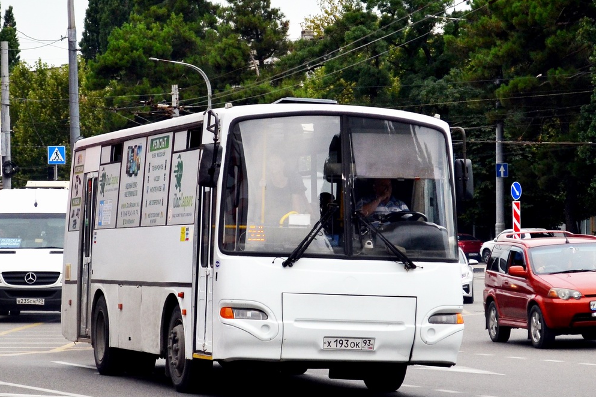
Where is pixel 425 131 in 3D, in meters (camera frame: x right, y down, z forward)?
(1.24, -0.66, 12.79)

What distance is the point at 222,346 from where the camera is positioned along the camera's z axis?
1179 cm

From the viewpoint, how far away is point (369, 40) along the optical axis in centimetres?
6885

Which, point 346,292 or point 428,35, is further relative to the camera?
point 428,35

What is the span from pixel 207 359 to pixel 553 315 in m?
8.33

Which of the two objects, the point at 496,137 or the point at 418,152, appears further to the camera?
the point at 496,137

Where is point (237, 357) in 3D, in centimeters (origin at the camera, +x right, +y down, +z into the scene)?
(-54, 142, 1175)

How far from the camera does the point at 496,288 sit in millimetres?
21299

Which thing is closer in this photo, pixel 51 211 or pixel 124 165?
pixel 124 165

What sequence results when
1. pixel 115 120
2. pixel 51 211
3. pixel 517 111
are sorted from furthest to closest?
pixel 115 120, pixel 517 111, pixel 51 211

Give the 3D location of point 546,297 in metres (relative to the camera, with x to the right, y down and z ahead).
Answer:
(3.64, 1.45, 19.25)

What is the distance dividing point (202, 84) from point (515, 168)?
19.6 metres

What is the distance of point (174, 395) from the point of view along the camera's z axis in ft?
41.9

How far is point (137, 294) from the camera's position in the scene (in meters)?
14.3

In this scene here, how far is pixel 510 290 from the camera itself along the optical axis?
20643 millimetres

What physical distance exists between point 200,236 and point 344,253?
1.44 m

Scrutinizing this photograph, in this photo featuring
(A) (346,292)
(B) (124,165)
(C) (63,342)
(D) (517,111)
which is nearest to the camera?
(A) (346,292)

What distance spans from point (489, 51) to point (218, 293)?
55.8m

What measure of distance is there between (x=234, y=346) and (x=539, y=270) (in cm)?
923

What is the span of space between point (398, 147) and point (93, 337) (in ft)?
17.3

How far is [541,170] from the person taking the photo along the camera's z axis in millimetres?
65092

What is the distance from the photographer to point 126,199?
15143 millimetres

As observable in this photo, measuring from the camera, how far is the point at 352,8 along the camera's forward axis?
73769mm
